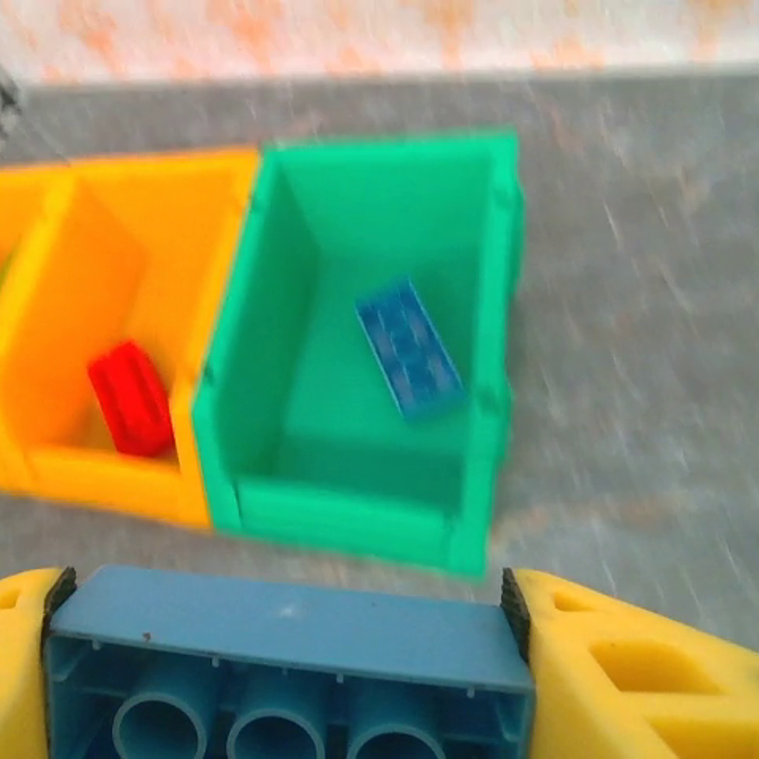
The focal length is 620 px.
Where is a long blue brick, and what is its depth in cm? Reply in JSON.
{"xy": [290, 661], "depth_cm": 7.1}
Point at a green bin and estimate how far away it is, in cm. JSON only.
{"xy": [339, 476], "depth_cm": 30.5}
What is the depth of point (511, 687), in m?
0.066
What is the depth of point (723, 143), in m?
0.316
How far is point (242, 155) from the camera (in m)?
0.310
